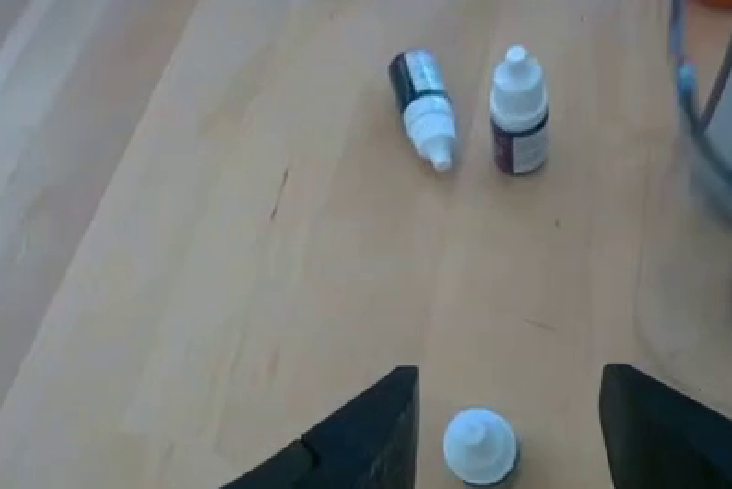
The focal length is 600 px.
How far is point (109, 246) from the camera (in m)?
0.225
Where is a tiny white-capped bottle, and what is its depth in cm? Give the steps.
Pixel: (482, 447)
Endpoints: (443, 450), (519, 450)
Apparent span = 519 - 443 = 76 px
True span ≈ 1.8 cm
Depth = focal length · true span / apparent span = 600 · 1.8 / 76 = 14.2 cm
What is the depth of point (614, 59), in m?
0.230
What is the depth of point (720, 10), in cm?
23.3
